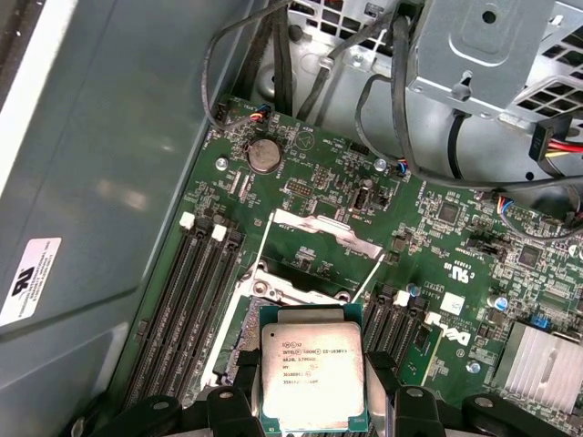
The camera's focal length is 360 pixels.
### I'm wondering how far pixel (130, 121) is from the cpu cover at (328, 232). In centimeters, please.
13.1

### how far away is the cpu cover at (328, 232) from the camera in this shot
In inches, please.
9.0

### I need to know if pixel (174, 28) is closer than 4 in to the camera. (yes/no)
No

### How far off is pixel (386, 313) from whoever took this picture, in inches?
8.8

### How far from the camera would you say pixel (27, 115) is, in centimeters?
8.2

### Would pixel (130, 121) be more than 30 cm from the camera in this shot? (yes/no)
No

